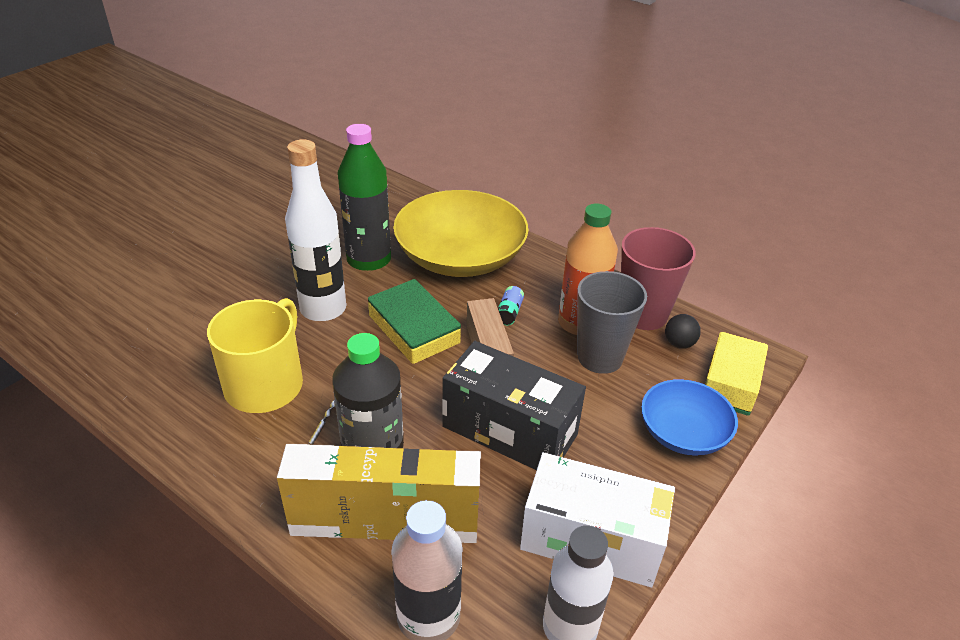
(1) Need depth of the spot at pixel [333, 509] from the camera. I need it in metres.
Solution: 0.714 metres.
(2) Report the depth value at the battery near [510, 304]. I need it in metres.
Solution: 0.977 metres.
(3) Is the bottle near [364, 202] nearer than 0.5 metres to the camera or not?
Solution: No.
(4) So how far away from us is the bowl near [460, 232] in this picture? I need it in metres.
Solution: 1.128 metres.
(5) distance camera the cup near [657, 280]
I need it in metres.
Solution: 0.919 metres.
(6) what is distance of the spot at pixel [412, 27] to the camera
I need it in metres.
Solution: 3.481 metres.
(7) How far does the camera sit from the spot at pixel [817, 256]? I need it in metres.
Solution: 2.248 metres.
